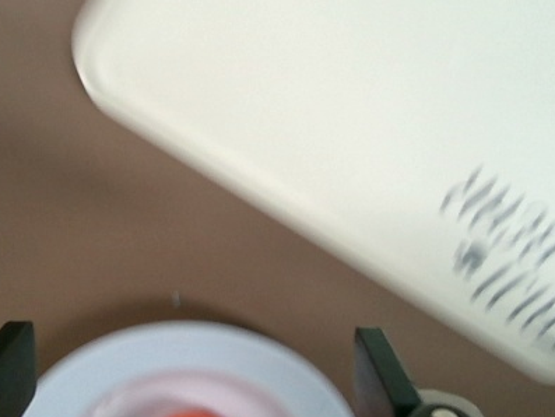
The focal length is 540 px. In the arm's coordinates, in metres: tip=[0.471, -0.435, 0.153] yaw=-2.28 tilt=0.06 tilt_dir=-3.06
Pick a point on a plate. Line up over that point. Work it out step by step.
Plate: pixel (77, 403)
Going straight down, the gripper lands at: (200, 222)
Error right in the image ≈ -0.074 m
Error up in the image ≈ -0.101 m
Image right, in the arm's axes = (cos(yaw), sin(yaw)) = (cos(-2.28), sin(-2.28)) = (-0.651, -0.759)
Image up, in the arm's axes = (-sin(yaw), cos(yaw)) = (0.759, -0.651)
Move = error right · image right + error up · image up = -0.074 · (-0.651, -0.759) + (-0.101) · (0.759, -0.651) = (-0.028, 0.122) m
Goal = tip + move = (0.471, -0.435) + (-0.028, 0.122) = (0.443, -0.313) m
Length of the move = √((-0.028)² + 0.122²) = 0.125 m
Lined up before moving (within 0.02 m)? 0.125 ≥ 0.02, so no
